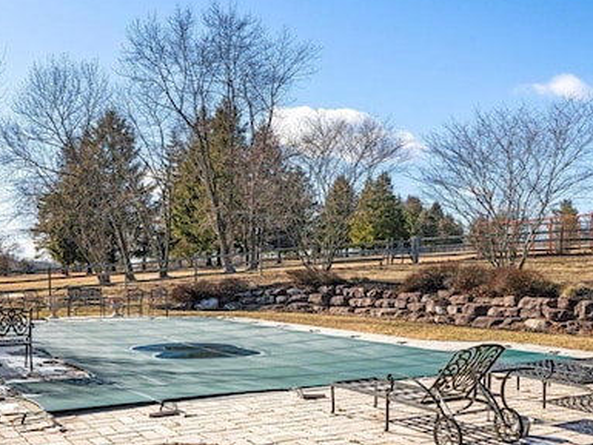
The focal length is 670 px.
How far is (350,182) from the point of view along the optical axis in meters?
21.9

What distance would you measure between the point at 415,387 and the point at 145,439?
7.56 ft

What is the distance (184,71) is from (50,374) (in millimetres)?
19052

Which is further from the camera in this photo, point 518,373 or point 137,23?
point 137,23

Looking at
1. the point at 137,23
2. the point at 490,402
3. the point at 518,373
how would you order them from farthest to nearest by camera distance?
the point at 137,23, the point at 518,373, the point at 490,402

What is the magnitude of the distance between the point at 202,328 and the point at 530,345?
6292 mm

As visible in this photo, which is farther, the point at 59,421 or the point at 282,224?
the point at 282,224

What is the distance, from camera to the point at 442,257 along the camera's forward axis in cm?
2587

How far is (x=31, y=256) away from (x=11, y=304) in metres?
21.9

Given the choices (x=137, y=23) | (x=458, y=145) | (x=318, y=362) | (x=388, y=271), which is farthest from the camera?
(x=137, y=23)

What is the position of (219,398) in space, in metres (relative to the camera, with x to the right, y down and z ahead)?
(-0.77, 1.76, 6.66)

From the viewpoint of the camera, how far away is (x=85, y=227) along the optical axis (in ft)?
91.4

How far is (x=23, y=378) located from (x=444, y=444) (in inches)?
201

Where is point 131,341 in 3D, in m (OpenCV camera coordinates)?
(-2.76, 1.98, 11.11)

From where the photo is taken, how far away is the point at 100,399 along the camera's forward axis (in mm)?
6358

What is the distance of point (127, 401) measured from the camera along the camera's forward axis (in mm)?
6308

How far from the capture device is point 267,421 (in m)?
5.69

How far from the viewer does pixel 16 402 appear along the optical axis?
20.9ft

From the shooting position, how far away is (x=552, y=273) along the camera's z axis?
53.0 feet

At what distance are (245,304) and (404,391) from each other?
42.8 ft

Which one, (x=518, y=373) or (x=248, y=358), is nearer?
(x=518, y=373)

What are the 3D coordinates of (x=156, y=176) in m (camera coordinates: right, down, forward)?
(-5.68, -1.87, 27.12)

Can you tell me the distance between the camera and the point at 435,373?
7890 millimetres
